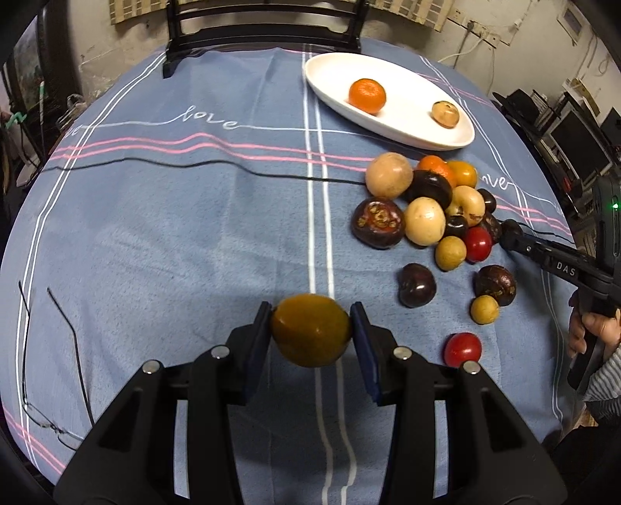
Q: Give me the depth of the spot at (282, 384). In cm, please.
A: Depth: 13 centimetres.
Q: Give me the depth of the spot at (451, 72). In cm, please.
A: Depth: 43 centimetres.
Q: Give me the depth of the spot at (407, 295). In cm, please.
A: Depth: 15 centimetres.
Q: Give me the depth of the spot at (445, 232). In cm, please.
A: Depth: 18 centimetres.
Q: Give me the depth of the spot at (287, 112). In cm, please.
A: Depth: 24 centimetres.
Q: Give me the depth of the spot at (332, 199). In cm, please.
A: Depth: 20 centimetres.
